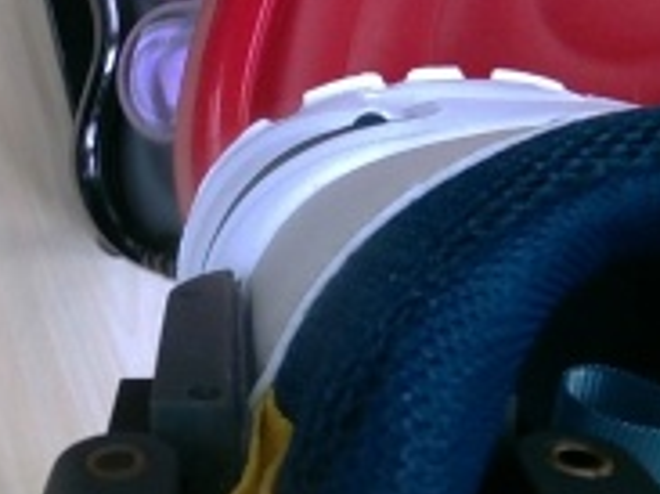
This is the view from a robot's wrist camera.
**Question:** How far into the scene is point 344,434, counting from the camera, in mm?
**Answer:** 73mm.

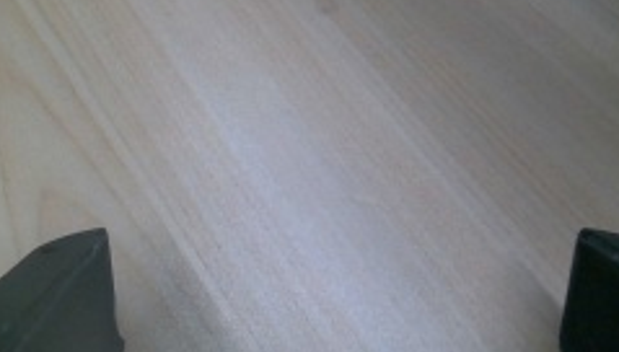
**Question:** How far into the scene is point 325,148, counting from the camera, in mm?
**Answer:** 123mm.

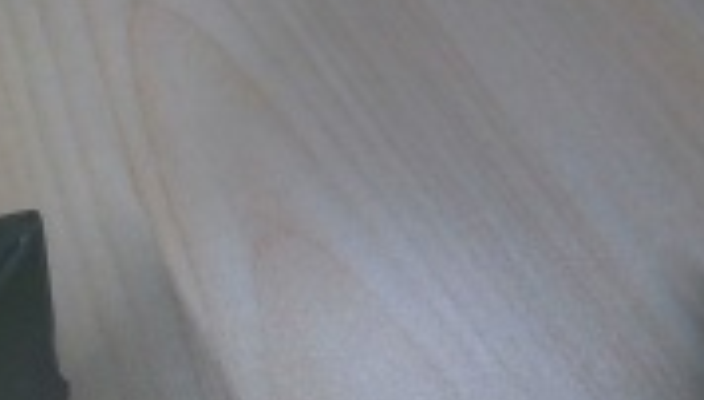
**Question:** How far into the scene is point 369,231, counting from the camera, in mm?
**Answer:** 111mm.

